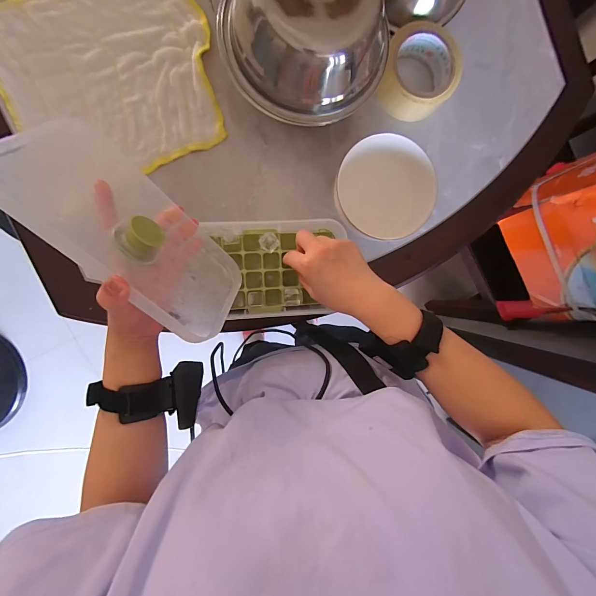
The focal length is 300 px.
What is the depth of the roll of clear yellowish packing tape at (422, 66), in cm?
41.1
